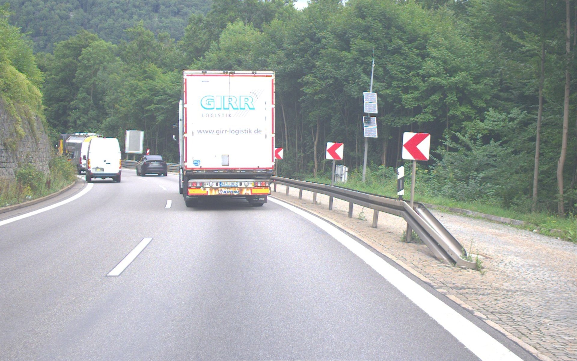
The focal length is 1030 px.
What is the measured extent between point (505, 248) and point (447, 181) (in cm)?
3388

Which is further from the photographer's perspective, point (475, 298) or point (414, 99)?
point (414, 99)

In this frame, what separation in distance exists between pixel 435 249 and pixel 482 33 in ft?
187

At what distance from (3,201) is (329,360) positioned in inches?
908

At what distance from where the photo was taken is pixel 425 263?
49.9ft

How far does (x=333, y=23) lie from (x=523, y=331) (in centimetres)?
7063

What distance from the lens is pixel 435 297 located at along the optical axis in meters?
11.5

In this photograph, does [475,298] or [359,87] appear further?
[359,87]

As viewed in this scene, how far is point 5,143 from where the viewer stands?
35517 millimetres

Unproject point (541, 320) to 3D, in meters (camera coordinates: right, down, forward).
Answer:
(2.54, 1.42, 10.29)

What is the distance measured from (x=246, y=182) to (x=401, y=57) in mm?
41735

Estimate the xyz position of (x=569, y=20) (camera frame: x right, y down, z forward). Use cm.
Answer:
(1033, -567, 3753)

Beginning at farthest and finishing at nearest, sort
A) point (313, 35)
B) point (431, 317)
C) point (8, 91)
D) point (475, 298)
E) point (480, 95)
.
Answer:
point (313, 35)
point (480, 95)
point (8, 91)
point (475, 298)
point (431, 317)

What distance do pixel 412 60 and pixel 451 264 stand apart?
5318cm

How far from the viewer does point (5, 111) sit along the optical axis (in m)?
37.1

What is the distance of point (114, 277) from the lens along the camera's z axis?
13.4 m

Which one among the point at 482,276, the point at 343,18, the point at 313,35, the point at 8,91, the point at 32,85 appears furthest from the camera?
the point at 313,35

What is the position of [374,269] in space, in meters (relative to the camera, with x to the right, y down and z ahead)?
(1.21, 1.28, 14.22)

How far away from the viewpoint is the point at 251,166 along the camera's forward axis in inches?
1104

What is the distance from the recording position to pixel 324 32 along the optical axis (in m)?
78.4

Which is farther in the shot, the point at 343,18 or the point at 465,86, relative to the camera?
the point at 343,18

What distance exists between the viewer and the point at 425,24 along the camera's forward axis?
67859 millimetres

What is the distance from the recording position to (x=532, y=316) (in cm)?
1065
